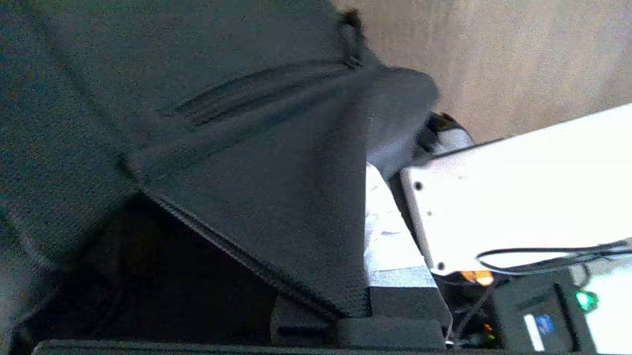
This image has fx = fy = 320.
Q: How far back from the lens is pixel (537, 154), in millimetres? No need to be exact. Return JSON.
A: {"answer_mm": 472}
Q: How far does pixel (495, 189) sit from pixel (570, 132), in millimetres? No need to be exact. Return JSON.
A: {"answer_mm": 139}
Q: For this image, is pixel (506, 228) less than 200mm away from the camera? Return JSON.
A: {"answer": false}
